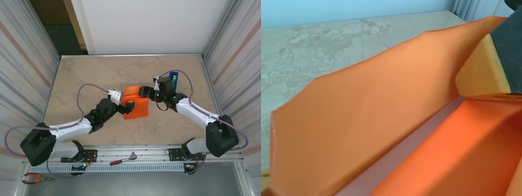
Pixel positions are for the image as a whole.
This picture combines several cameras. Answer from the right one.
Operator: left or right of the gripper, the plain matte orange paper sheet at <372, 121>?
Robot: left
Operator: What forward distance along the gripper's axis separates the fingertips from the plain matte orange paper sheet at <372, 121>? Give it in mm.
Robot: 13
